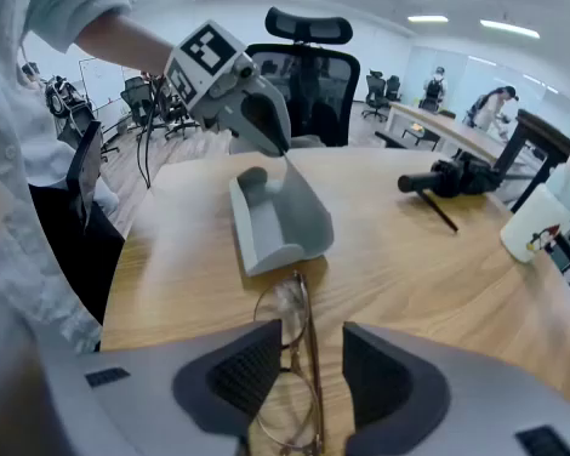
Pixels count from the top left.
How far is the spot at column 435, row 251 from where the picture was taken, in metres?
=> 0.19
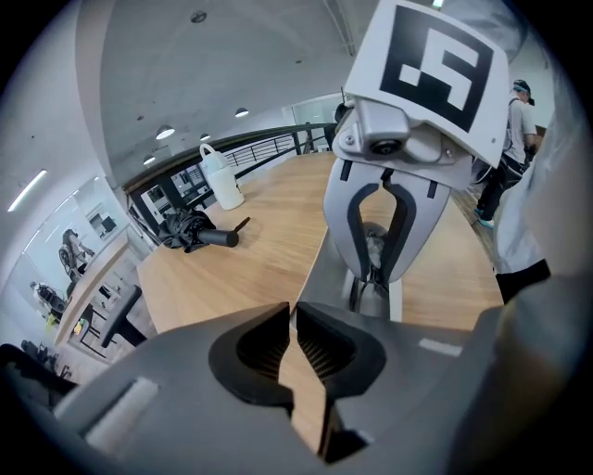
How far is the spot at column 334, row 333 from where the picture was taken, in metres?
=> 0.06
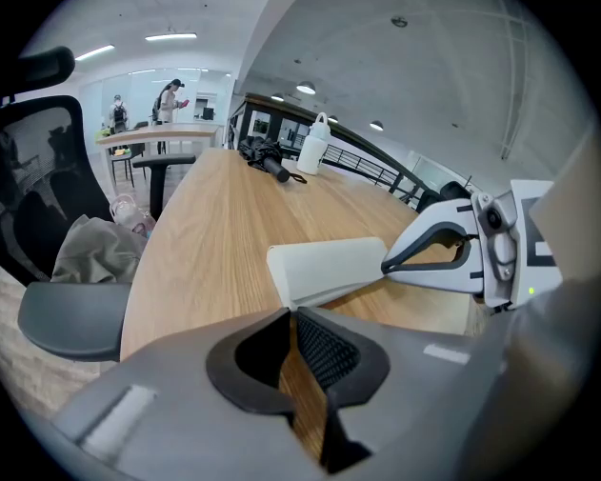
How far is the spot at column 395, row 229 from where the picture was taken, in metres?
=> 0.37
